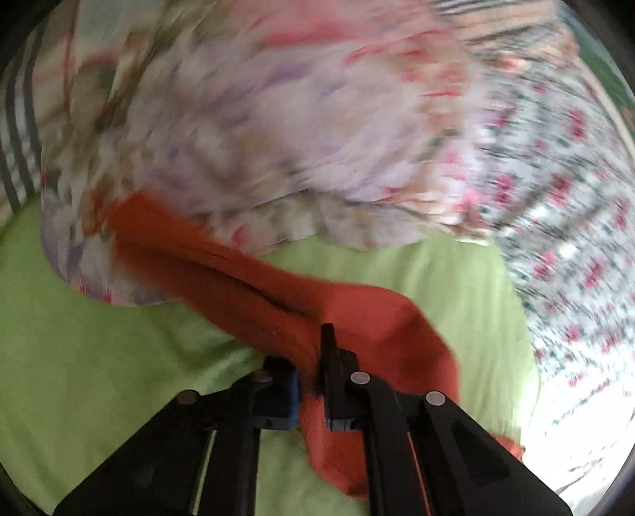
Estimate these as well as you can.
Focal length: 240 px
The range from the camera to the surface at (412,263) is 229 mm.
Measured from the camera, the surface at (424,401) is 63 mm away.
From the camera's viewpoint, the farther of the surface at (416,409) and the surface at (507,213) is the surface at (507,213).
The 3D distance between the surface at (416,409) and the surface at (507,213) comes to 330 mm.
The distance from the camera to the surface at (254,274) is 116 mm.
